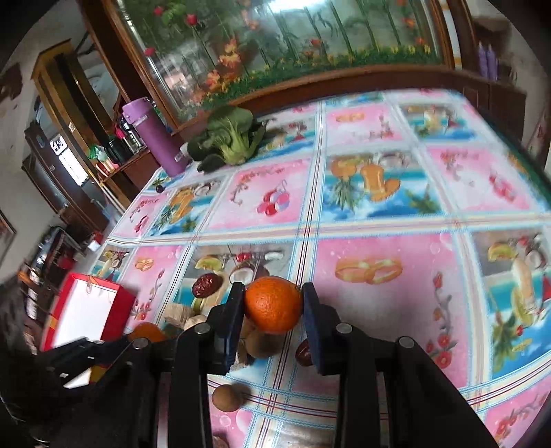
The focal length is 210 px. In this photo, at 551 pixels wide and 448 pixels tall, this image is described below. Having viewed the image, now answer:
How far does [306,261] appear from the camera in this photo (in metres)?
0.18

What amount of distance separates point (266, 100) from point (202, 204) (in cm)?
98.5

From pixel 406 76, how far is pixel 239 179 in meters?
1.11

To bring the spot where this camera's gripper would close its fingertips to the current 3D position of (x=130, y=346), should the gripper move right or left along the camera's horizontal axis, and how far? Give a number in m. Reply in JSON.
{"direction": "left", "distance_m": 0.056}

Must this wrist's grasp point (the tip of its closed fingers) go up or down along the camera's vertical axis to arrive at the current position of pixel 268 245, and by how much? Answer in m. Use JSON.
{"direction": "up", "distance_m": 0.025}

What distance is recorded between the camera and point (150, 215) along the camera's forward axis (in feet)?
1.23

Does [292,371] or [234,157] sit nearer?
[292,371]

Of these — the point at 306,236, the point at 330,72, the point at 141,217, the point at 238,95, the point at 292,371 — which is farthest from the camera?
the point at 238,95

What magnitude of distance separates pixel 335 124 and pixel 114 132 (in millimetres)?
2122

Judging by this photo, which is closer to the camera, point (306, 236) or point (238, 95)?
point (306, 236)

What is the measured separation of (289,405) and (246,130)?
14.75 inches

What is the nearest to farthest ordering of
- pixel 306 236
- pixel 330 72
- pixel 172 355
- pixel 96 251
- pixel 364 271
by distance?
pixel 172 355 < pixel 364 271 < pixel 306 236 < pixel 330 72 < pixel 96 251

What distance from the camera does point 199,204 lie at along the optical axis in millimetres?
318

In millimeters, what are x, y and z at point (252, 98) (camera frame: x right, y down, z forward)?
(-112, -753, 1009)

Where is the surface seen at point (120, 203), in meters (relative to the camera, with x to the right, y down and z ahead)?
(-1.579, -0.305, 1.761)

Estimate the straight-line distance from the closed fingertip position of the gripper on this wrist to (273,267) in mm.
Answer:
58

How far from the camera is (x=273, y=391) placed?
11.7 centimetres

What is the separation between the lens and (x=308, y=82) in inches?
35.12

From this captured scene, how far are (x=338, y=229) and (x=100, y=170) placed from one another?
218.5cm

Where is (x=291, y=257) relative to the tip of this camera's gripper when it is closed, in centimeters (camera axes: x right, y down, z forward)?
(1.6, -1.5, 5.9)

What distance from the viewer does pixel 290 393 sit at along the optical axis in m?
0.11

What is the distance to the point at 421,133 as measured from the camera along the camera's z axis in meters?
0.24

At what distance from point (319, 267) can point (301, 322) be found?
0.158 ft

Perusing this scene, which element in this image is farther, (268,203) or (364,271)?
(268,203)

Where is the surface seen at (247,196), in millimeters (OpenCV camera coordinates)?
(-35, -49, 279)

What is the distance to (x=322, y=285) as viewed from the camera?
15.9cm

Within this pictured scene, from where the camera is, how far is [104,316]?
221 millimetres
